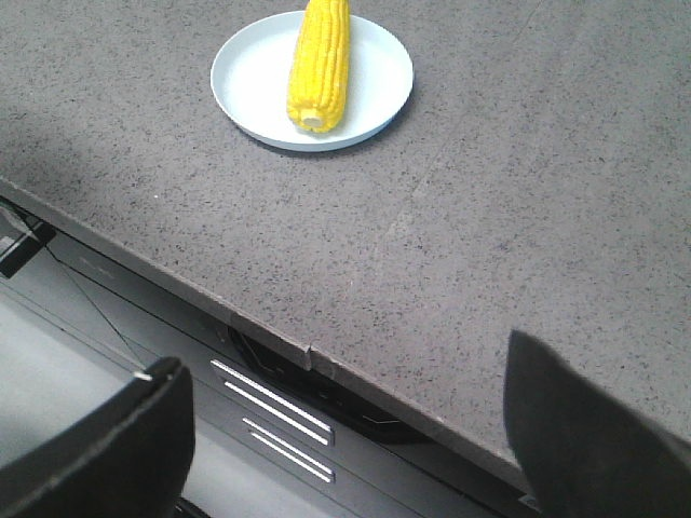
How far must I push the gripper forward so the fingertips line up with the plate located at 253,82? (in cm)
42.5 centimeters
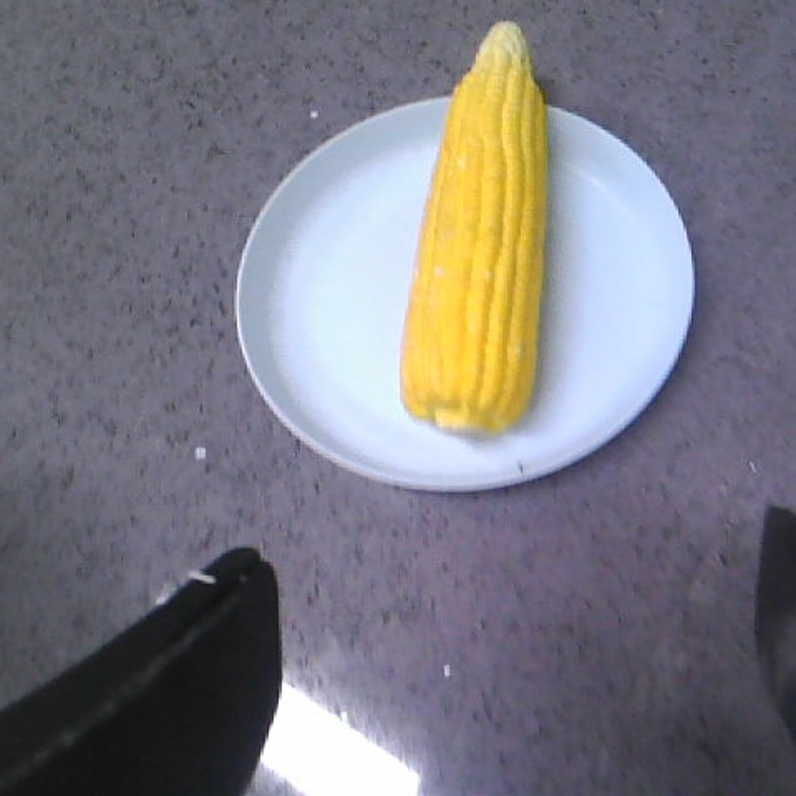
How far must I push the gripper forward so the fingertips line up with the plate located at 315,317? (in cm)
23.4 centimeters
